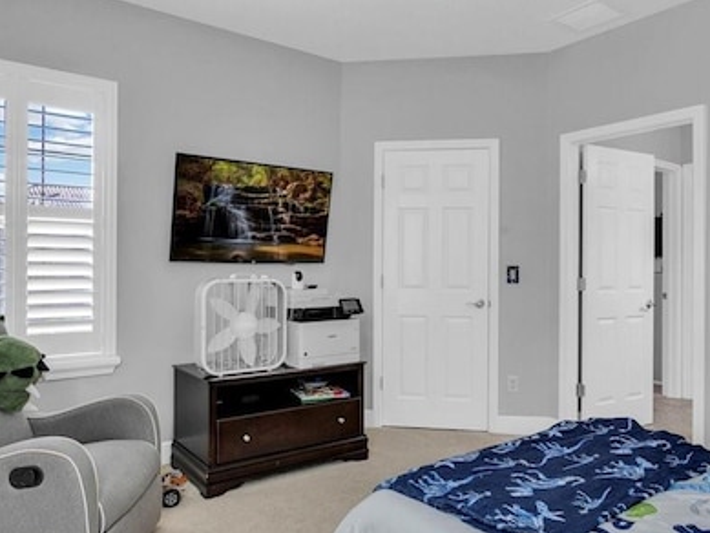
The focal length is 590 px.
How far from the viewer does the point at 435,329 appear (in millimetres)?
4444

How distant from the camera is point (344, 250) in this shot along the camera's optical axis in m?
4.49

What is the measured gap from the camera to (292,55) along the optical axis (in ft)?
13.9

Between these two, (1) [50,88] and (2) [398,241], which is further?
(2) [398,241]

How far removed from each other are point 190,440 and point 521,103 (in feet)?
10.7

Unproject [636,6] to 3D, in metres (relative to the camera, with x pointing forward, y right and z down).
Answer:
(3.59, 1.70, -1.57)

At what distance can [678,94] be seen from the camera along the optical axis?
3.58 m

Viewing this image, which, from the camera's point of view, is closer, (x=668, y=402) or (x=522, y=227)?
(x=522, y=227)

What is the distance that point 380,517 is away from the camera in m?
1.77

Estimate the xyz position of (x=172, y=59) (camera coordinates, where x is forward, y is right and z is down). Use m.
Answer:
(3.68, -1.15, -1.30)

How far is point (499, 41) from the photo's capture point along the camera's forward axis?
4.12 metres

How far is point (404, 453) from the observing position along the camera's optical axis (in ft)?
12.8

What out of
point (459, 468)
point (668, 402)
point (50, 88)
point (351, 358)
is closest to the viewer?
point (459, 468)

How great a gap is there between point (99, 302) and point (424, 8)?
2.60 meters

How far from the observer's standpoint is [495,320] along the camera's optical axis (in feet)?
14.4

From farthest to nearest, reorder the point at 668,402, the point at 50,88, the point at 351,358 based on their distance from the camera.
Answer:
the point at 668,402 > the point at 351,358 > the point at 50,88

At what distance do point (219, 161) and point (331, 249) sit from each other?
1.09m

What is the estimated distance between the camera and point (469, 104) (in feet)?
14.6

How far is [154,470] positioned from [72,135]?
193 centimetres

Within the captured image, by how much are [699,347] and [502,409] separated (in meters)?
1.43

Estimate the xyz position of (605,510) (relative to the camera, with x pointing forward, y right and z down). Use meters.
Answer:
(1.70, 0.72, 0.70)

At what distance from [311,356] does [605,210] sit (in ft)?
8.02

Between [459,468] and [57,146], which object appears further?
[57,146]
